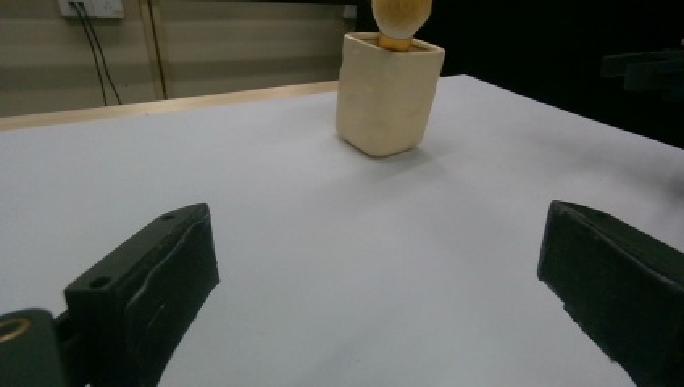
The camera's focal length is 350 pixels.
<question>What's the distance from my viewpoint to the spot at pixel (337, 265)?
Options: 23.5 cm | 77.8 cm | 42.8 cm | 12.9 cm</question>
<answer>23.5 cm</answer>
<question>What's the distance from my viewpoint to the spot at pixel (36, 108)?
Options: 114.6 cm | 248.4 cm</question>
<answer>114.6 cm</answer>
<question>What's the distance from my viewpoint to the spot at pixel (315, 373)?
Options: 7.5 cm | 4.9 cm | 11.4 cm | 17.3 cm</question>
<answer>17.3 cm</answer>
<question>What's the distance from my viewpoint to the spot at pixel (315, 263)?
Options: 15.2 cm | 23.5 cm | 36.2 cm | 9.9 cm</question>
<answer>23.5 cm</answer>
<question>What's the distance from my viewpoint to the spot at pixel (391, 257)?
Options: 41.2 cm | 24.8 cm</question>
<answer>24.8 cm</answer>
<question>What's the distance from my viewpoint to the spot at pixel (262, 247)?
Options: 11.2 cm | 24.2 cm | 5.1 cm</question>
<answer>24.2 cm</answer>
